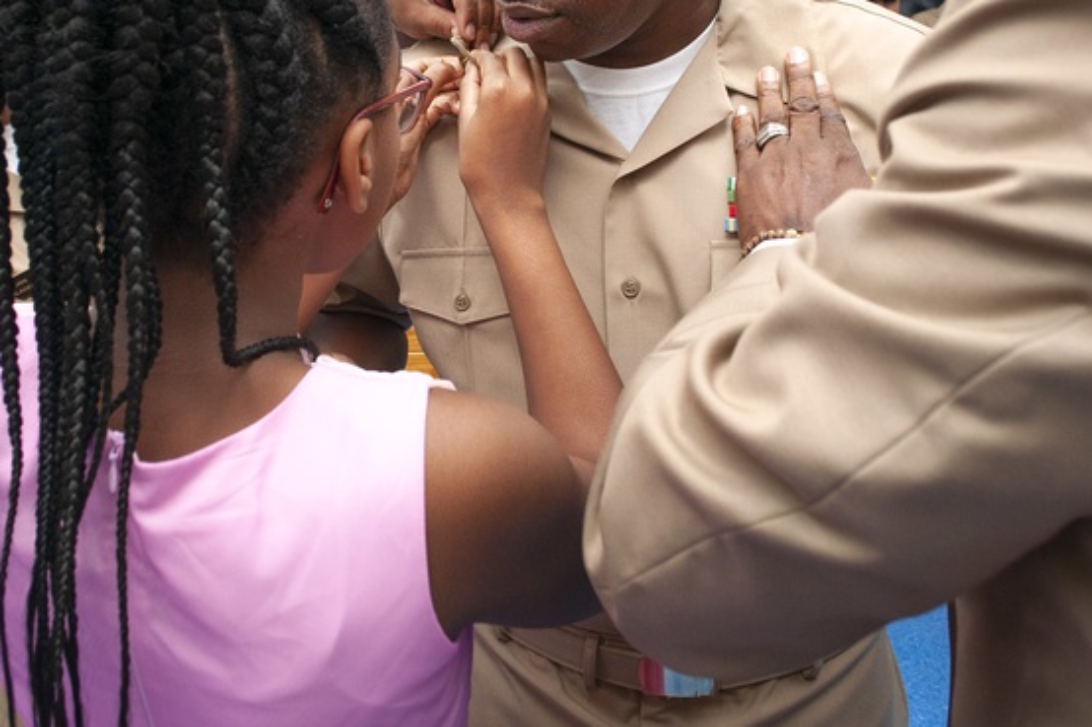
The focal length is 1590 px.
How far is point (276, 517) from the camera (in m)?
0.783
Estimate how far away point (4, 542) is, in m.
0.815
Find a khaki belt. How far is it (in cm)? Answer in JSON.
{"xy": [623, 662], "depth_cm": 106.5}
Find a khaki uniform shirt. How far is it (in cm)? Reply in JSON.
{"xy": [625, 192], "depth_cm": 113.7}
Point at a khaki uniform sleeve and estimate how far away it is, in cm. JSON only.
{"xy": [976, 298], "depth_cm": 63.4}
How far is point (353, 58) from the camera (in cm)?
83.8
